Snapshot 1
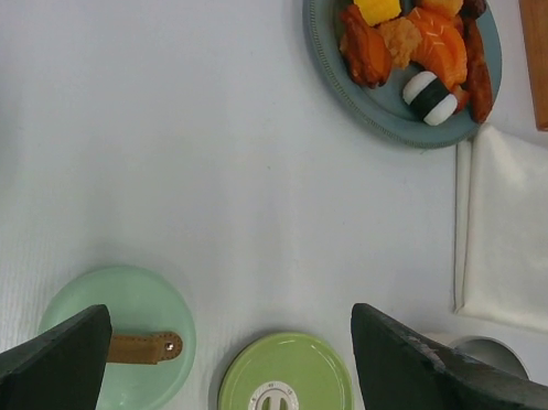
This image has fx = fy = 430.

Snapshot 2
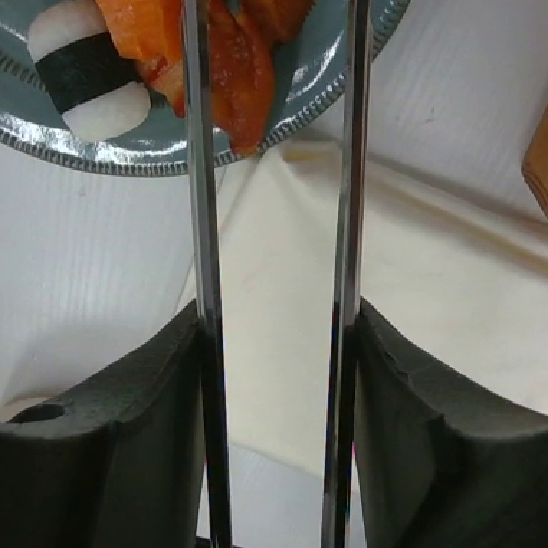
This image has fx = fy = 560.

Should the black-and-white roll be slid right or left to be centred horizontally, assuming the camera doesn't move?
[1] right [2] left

1

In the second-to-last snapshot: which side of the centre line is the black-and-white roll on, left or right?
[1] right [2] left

1

